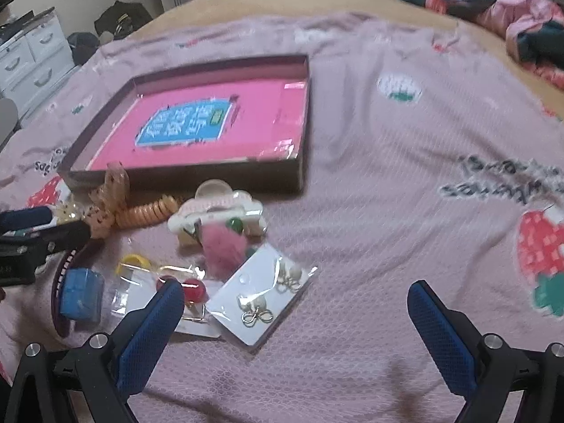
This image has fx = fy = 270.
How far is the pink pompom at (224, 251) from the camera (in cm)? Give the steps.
Actual size ≈ 3.7 cm
Edge pixels: (224, 225), (224, 279)
Size in the image = 279 - 225 = 54 px
Distance from the camera = focal length * actual size / size in the image = 270 * 3.7 / 54 = 18.5 cm
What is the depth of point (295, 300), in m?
0.178
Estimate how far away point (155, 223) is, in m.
0.230
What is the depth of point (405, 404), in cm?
12.2
